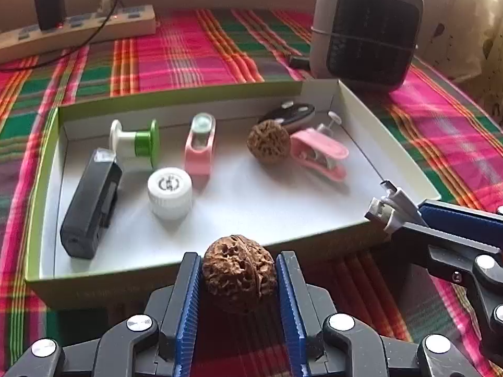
| closest between the white round cap and the walnut @ column 240, row 277 | The walnut |
